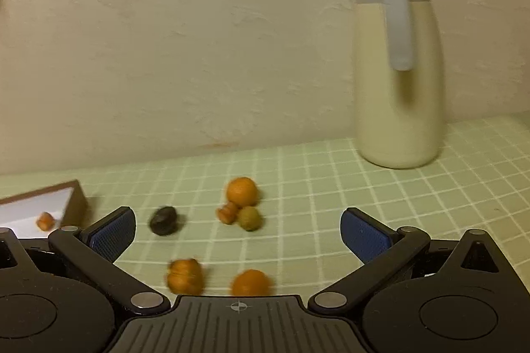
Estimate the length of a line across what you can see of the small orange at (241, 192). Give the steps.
Real span ≈ 3.7 cm
Edge pixels: (226, 192), (258, 192)
Span in pixels = 258 − 226 = 32 px
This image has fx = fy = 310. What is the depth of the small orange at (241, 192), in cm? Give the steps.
Depth = focal length × real span ÷ span in pixels = 310 × 3.7 ÷ 32 = 35.8 cm
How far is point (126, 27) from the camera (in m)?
0.476
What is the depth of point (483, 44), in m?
0.408
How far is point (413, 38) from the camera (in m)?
0.270
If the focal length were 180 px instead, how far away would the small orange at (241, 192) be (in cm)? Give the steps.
Depth = focal length × real span ÷ span in pixels = 180 × 3.7 ÷ 32 = 20.8 cm
